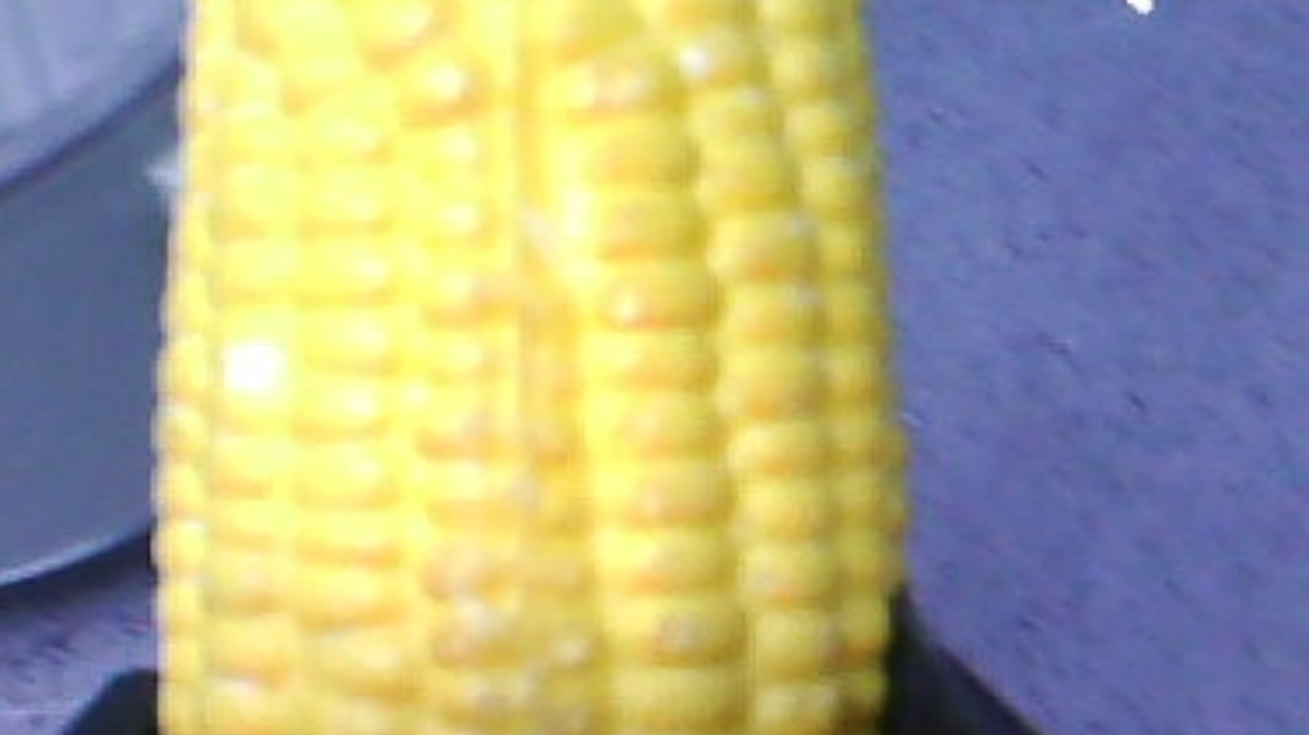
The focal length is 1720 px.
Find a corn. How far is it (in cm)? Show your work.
Position in the image: (530, 446)
Endpoints: (167, 363), (885, 356)
Apparent size = sqrt((885 - 167)^2 + (363 - 356)^2) = 718 px
Physical size ≈ 4.2 cm
Depth = focal length * physical size / apparent size = 1720 * 4.2 / 718 = 10.1 cm
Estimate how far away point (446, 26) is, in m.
0.094
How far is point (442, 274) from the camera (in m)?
0.092
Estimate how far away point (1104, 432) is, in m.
0.372
